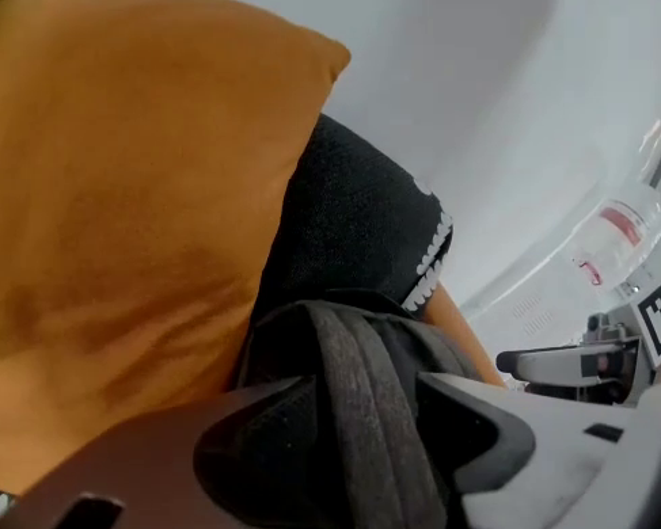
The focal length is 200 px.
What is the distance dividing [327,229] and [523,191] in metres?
0.60

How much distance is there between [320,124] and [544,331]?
37.97 inches

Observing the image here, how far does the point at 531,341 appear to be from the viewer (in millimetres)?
542

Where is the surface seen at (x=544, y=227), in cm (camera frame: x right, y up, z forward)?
(77.5, 15.6, 50.8)

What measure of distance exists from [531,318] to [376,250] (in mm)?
830

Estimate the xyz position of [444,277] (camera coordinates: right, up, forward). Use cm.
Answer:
(38.2, -4.1, 62.1)

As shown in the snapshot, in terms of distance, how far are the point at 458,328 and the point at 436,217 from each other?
0.19m

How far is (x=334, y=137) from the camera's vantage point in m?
0.18

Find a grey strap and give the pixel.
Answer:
[357,376]

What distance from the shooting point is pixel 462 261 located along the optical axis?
57.7cm

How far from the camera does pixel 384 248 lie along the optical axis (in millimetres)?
253

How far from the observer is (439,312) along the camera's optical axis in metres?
0.31

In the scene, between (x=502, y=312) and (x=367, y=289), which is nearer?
(x=367, y=289)

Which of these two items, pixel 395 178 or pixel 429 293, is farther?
pixel 429 293

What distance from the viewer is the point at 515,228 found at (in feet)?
1.65

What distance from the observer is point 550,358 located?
104 mm

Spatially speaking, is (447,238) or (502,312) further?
(502,312)

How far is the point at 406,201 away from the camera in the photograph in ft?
0.79
